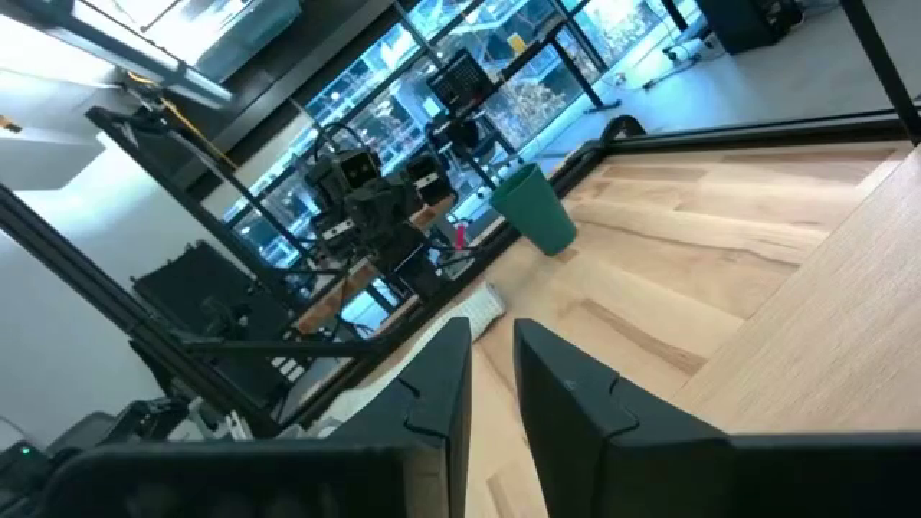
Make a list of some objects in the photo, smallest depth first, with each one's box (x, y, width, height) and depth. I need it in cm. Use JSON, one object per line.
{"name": "green cup", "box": [489, 164, 87, 92], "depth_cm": 58.9}
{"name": "white cloth", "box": [307, 282, 200, 157], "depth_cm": 60.8}

